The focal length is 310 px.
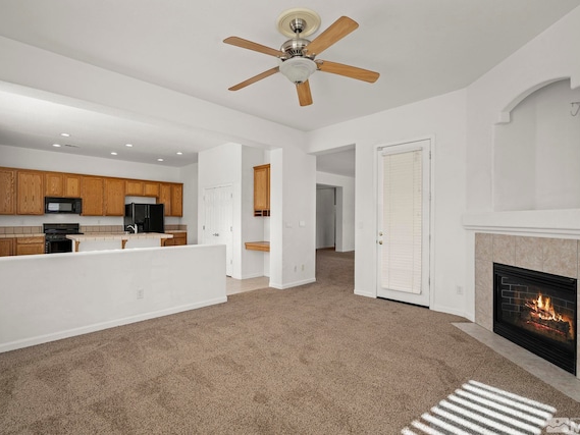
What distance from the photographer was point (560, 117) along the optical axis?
9.73 feet

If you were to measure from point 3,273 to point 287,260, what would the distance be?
3.65 metres

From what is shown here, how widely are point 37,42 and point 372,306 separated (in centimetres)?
464

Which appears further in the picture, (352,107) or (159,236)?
(159,236)

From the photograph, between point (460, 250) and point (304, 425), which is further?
point (460, 250)

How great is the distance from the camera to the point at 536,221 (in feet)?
8.78

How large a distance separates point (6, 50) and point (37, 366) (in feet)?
8.88

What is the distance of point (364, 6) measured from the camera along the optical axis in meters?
2.29

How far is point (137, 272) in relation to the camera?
3.49 m

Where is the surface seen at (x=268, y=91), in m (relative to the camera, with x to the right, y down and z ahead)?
(-0.27, -1.54, 3.73)

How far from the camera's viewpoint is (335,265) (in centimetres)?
772

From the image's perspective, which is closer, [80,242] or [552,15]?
[552,15]

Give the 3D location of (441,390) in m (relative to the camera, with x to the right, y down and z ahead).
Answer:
(1.05, 1.20, 2.14)

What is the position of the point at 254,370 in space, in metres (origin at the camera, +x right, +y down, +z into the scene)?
(-0.28, 1.20, 2.39)

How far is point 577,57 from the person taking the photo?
2.37 m

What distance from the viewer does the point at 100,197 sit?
7196 mm

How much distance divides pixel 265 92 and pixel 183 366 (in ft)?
10.1

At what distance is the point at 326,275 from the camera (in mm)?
6370

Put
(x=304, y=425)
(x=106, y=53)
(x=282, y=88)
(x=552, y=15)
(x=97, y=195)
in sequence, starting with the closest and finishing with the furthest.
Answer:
1. (x=304, y=425)
2. (x=552, y=15)
3. (x=106, y=53)
4. (x=282, y=88)
5. (x=97, y=195)

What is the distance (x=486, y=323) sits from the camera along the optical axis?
337 cm

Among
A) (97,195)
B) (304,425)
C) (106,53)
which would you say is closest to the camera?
(304,425)

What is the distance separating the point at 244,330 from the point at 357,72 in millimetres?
2715

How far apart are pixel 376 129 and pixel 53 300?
452 centimetres
